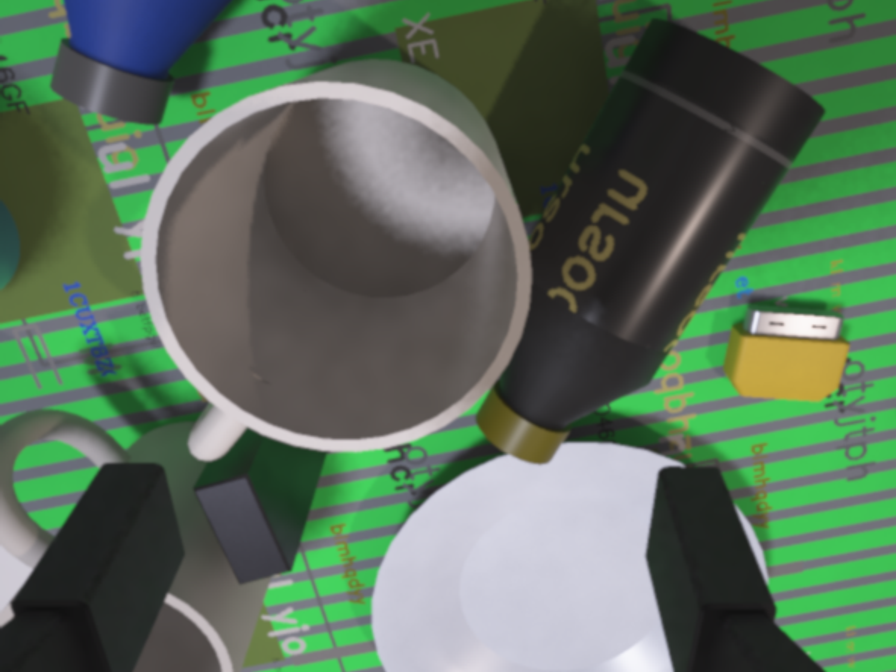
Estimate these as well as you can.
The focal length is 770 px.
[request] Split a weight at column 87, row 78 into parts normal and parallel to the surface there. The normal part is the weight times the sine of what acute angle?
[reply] 85 degrees.
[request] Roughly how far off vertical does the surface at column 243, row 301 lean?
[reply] 0 degrees.
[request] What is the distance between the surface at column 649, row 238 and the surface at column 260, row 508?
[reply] 5.2 inches.
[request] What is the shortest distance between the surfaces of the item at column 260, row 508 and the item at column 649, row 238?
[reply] 2.4 inches.
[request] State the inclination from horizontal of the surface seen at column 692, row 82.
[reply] 34 degrees.
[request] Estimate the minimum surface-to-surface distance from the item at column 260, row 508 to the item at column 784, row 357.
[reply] 5.9 inches.
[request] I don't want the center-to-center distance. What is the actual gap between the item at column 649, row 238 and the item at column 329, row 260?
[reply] 0.3 inches.
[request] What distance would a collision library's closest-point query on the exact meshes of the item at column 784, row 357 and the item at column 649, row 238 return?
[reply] 1.3 inches.
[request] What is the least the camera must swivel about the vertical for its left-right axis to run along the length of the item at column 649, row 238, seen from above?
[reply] 63 degrees.
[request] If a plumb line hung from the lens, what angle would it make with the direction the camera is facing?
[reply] 22 degrees.
